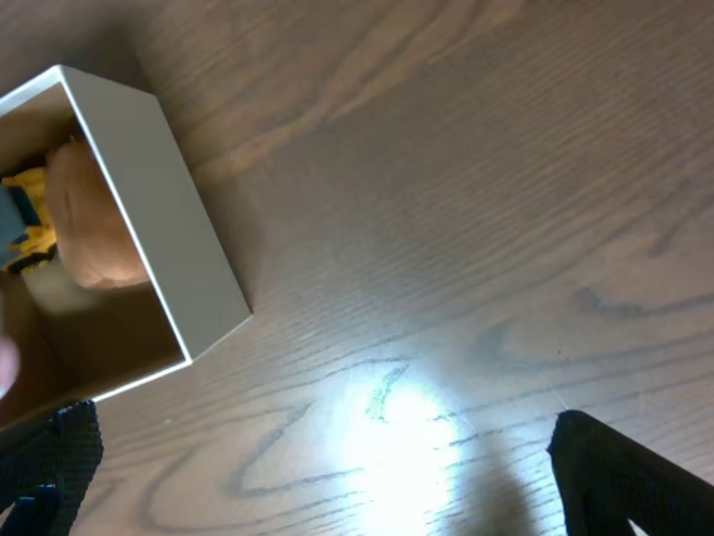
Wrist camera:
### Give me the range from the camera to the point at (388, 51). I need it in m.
0.330

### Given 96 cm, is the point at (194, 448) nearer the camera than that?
Yes.

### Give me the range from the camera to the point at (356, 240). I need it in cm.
35.3

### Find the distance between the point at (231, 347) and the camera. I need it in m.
0.381

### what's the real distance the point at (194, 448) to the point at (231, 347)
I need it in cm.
9.9

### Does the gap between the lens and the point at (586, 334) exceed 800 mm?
No.

